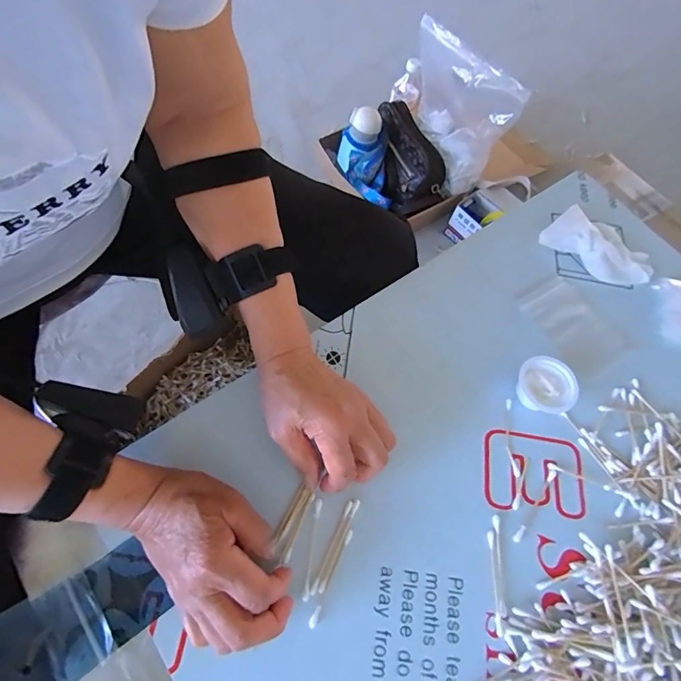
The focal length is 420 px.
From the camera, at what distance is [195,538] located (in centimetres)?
27.6

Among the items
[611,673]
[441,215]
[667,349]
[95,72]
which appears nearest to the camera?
[95,72]

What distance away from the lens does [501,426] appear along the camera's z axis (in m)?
0.395

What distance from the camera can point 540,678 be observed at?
303mm

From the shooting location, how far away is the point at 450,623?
0.325 m

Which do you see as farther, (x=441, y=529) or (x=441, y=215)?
(x=441, y=215)

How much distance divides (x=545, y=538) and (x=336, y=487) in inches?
7.45

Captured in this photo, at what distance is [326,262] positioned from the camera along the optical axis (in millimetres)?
504

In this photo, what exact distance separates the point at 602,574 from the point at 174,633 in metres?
0.334

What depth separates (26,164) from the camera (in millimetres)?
175

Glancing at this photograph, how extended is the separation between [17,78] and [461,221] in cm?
95.8

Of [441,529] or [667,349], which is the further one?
[667,349]

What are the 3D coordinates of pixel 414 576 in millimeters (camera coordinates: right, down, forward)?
(59, 189, 336)

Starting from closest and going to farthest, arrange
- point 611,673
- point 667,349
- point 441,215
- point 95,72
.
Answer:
point 95,72, point 611,673, point 667,349, point 441,215

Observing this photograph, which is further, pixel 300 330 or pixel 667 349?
pixel 667 349

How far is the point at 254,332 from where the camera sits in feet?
1.091

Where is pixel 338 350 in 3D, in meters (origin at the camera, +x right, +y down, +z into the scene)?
(-0.002, 0.010, 0.409)

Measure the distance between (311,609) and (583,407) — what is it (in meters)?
0.306

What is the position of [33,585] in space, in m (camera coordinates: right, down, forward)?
(-0.224, 0.179, 0.305)

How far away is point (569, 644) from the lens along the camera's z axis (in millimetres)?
314

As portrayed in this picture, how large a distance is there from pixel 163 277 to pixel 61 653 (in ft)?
1.046

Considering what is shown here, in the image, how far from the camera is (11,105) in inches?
6.41

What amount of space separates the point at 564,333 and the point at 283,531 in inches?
13.43
